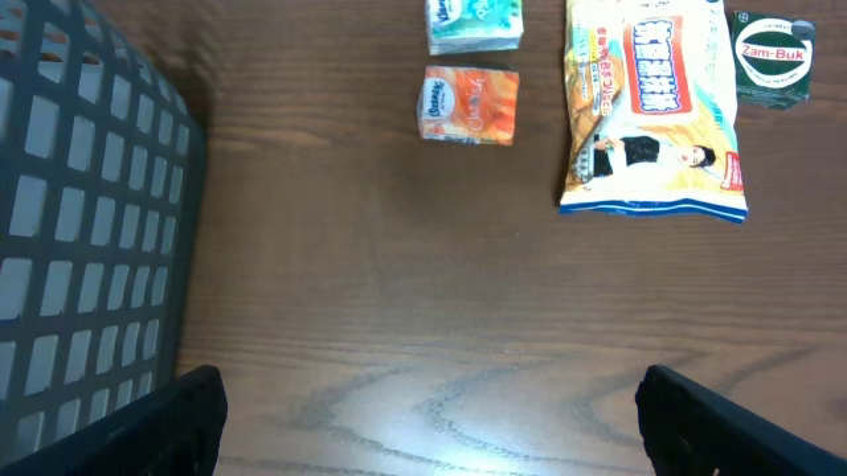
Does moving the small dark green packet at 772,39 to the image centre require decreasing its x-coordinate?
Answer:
yes
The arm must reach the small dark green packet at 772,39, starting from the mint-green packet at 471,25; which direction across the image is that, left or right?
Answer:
right
